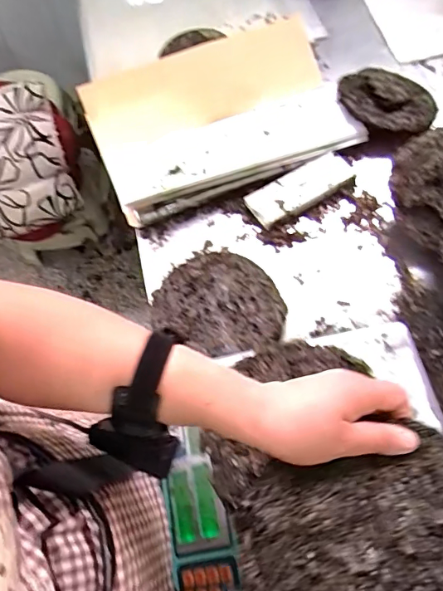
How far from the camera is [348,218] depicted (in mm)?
824

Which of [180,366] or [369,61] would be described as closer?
[180,366]

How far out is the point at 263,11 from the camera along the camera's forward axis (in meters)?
1.115

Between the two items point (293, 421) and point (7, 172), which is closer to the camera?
point (293, 421)

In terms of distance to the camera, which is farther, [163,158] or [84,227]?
[84,227]

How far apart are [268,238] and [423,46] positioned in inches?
22.71

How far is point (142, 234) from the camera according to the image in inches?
33.22

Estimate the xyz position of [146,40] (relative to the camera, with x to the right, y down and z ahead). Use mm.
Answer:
(-203, -691, 1252)

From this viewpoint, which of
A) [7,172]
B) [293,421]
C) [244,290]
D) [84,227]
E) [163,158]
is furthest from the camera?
[84,227]

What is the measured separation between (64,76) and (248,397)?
5.362 ft

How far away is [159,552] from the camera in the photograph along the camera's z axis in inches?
16.65

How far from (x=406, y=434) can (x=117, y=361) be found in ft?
0.721

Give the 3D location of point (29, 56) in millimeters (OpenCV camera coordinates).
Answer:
(-654, -816, 1579)

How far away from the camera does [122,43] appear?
4.128ft

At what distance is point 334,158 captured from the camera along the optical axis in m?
0.861

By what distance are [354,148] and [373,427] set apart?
25.87 inches

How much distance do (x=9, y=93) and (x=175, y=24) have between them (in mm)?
468

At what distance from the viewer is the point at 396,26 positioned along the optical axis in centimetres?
101.4

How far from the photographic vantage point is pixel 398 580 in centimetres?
30.7

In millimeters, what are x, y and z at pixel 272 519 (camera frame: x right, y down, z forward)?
(37, 162, 340)

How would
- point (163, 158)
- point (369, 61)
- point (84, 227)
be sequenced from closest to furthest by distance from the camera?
point (163, 158), point (369, 61), point (84, 227)

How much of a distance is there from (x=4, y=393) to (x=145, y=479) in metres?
0.180

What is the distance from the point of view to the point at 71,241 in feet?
4.731
